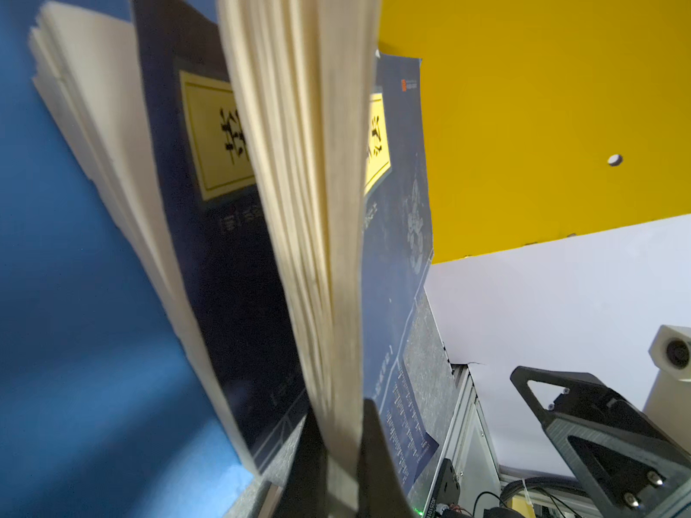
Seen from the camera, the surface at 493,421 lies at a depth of 717 mm.
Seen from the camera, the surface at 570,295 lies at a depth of 534 mm.
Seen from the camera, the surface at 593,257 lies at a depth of 495 mm.
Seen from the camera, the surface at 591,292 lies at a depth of 521 mm.
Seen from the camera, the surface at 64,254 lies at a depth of 69 mm.
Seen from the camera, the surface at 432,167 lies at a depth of 208 mm.
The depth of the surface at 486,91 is 174 mm.
